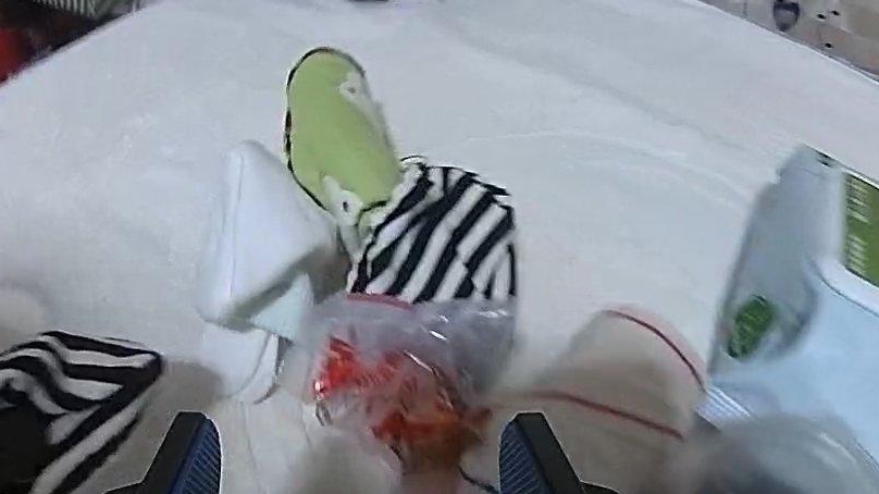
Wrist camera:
If the light blue wipes pack slid into the green sock at pixel column 336, row 141, which way would the green sock at pixel column 336, row 141 get knocked from the camera's view, left or right? left
If a laser pointer's dot moved from the light blue wipes pack to the white sock at pixel column 260, row 250 on a screen displaying this picture, would it travel right or left? left
If two balls were rolled at equal speed straight from the camera, one to the red-patterned sock at pixel column 616, row 406 and one to the green sock at pixel column 336, row 141, which object would be hit first, the green sock at pixel column 336, row 141 or the red-patterned sock at pixel column 616, row 406? the red-patterned sock
If the green sock at pixel column 336, row 141 and the red-patterned sock at pixel column 616, row 406 traded places, would the green sock at pixel column 336, row 141 end up to the right or left of the red-patterned sock at pixel column 616, row 406? right
Scrolling through this picture from its upper end, which of the light blue wipes pack or the green sock at pixel column 336, row 141 do you come across first? the green sock
As a shutter curtain closes across the frame starting from the right, which is hidden last, the white sock at pixel column 260, row 250 or the red-patterned sock at pixel column 616, row 406? the white sock
